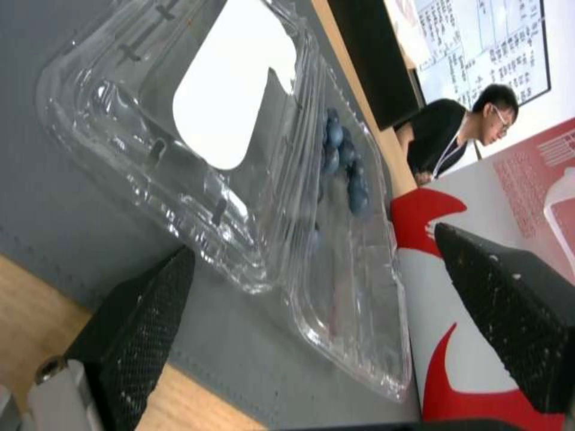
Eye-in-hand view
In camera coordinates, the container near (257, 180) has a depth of 172 millimeters.
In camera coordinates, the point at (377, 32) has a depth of 493 millimeters.
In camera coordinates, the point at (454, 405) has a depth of 290 millimeters.
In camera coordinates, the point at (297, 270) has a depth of 180 millimeters.
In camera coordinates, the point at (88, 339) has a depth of 72 millimeters.
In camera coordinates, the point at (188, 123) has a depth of 138 millimeters.
